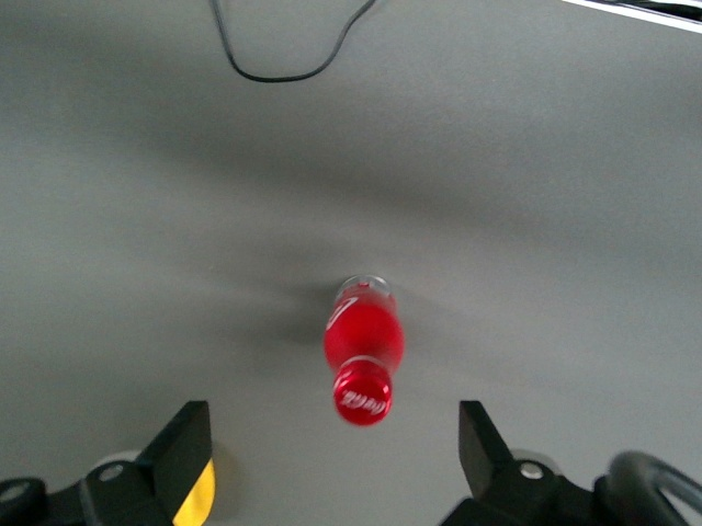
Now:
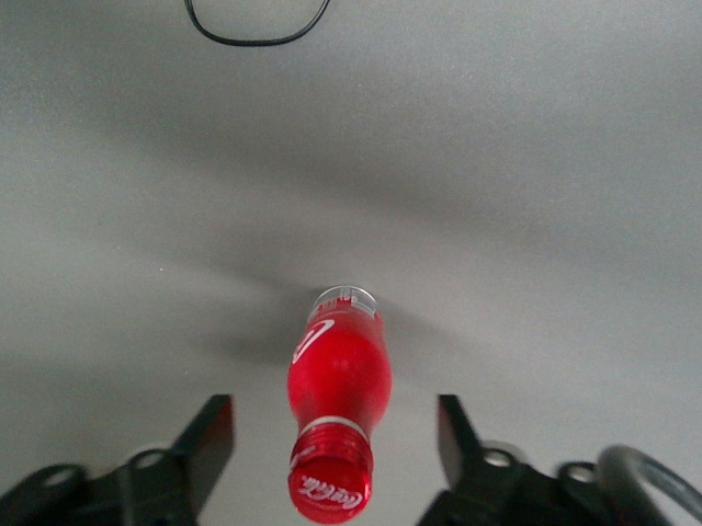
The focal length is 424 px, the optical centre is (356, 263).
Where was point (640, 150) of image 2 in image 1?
[606, 151]
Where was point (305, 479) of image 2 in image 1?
[345, 393]
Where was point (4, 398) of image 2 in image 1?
[85, 380]
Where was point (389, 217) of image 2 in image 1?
[398, 216]
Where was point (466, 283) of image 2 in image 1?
[465, 269]
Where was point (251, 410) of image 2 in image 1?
[288, 384]
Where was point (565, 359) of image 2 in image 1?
[554, 331]
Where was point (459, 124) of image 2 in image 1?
[452, 136]
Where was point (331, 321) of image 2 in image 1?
[355, 298]
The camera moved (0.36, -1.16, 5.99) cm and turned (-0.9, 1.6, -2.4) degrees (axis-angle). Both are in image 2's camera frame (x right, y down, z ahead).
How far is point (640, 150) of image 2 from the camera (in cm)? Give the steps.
Same point in image 1: (606, 151)
Lens distortion: small
With the camera's turn undone = (606, 151) rotated by (0.9, -1.6, 2.4) degrees = (596, 156)
Disparity in x = 596 - 640 = -44 px
Pixels from centre = 596 - 356 = 240 px
Depth = (focal length × move right - pixels from centre × move ahead) / disparity = (424 × 0.36 - 240 × 5.99) / (-44) = (152.64 - 1437.6) / (-44) = -1284.96 / (-44) = 29.2 cm
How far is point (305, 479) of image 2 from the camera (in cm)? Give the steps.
Same point in image 1: (345, 393)
Lens distortion: small
With the camera's turn undone = (345, 393) rotated by (0.9, -1.6, 2.4) degrees = (328, 385)
Disparity in y = 385 - 479 = -94 px
Pixels from centre = 385 - 263 = 122 px
Depth = (focal length × move down - pixels from centre × move ahead) / disparity = (424 × (-1.16) - 122 × 5.99) / (-94) = (-491.84 - 730.78) / (-94) = -1222.62 / (-94) = 13.0 cm
